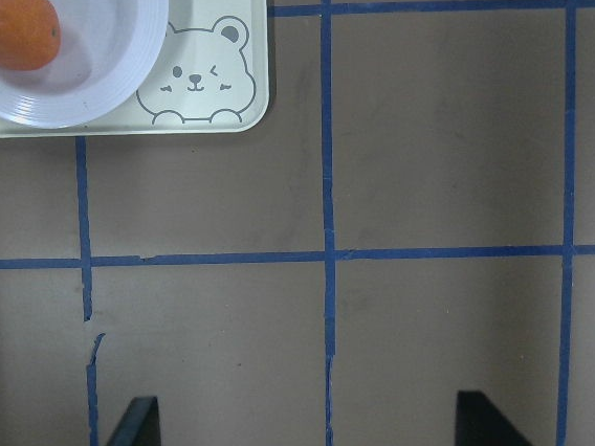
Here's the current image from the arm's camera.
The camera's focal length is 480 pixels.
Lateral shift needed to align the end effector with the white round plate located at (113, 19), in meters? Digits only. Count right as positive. -0.162
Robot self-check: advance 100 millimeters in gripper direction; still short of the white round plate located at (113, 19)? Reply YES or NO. YES
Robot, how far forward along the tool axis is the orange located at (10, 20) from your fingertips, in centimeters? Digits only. 26.5
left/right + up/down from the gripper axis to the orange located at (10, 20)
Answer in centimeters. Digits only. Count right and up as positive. [-22.9, 21.0]
